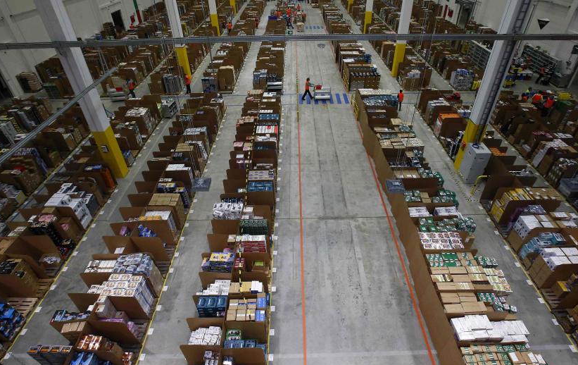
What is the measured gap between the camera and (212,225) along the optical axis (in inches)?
408

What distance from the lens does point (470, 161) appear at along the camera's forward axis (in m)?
12.3

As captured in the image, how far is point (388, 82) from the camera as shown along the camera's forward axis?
71.1ft

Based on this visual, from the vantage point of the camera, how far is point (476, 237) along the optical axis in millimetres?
10508

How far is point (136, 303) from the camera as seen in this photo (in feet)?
26.6

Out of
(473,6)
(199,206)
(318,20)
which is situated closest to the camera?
(199,206)

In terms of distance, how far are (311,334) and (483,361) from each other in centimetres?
391

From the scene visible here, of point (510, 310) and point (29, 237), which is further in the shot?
point (29, 237)

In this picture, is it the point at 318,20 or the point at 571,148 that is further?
the point at 318,20

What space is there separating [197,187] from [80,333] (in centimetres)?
465

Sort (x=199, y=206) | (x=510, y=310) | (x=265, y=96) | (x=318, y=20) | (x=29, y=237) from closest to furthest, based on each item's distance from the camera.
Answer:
(x=510, y=310) → (x=29, y=237) → (x=199, y=206) → (x=265, y=96) → (x=318, y=20)

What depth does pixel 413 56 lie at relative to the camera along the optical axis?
75.2 feet

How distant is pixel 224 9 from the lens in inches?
1441

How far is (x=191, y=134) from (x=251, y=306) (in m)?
8.82

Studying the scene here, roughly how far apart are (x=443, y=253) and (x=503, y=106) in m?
11.2

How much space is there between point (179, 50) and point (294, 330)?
64.3ft

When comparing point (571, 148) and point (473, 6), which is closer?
point (571, 148)

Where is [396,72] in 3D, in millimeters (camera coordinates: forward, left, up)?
(22185, -7720, 7895)

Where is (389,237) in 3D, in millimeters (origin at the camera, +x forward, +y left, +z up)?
(10727, -3471, -1899)

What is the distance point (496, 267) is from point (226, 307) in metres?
7.82

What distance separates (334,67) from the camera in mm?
24401

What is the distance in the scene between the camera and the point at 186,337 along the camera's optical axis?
27.2 ft

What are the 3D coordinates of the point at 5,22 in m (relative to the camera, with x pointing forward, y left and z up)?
(19.09, 16.93, 9.60)
